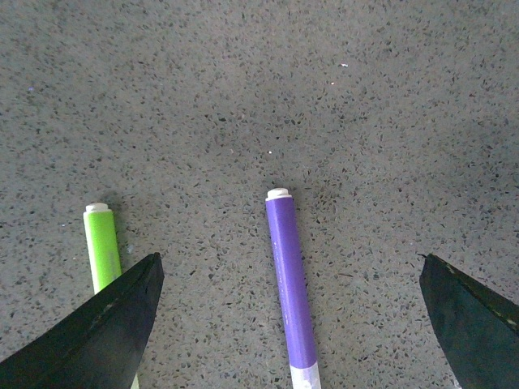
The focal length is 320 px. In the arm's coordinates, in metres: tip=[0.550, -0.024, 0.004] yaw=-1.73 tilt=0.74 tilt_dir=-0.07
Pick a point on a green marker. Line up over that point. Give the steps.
Green marker: pixel (100, 226)
Where the gripper would land: (284, 268)
Offset right in the image: about -0.102 m
Offset up in the image: about 0.022 m
Image right, in the arm's axes = (cos(yaw), sin(yaw)) = (cos(-1.73), sin(-1.73)) = (-0.159, -0.987)
Image up, in the arm's axes = (-sin(yaw), cos(yaw)) = (0.987, -0.159)
Move = offset right * image right + offset up * image up = -0.102 * (-0.159, -0.987) + 0.022 * (0.987, -0.159) = (0.038, 0.097) m
Goal = tip + move = (0.550, -0.024) + (0.038, 0.097) = (0.588, 0.073) m
Length of the move = sqrt(0.038^2 + 0.097^2) = 0.104 m
Already lined up (within 0.02 m)? 0.104 >= 0.02, so no
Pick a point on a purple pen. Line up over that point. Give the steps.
Purple pen: pixel (284, 235)
Where the gripper would land: (284, 268)
Offset right in the image: about 0.000 m
Offset up in the image: about 0.018 m
Image right, in the arm's axes = (cos(yaw), sin(yaw)) = (cos(-1.73), sin(-1.73)) = (-0.159, -0.987)
Image up, in the arm's axes = (-sin(yaw), cos(yaw)) = (0.987, -0.159)
Move = offset right * image right + offset up * image up = 0.000 * (-0.159, -0.987) + 0.018 * (0.987, -0.159) = (0.018, -0.003) m
Goal = tip + move = (0.550, -0.024) + (0.018, -0.003) = (0.568, -0.027) m
Length of the move = sqrt(0.018^2 + (-0.003)^2) = 0.018 m
Already lined up (within 0.02 m)? 0.018 < 0.02, so yes
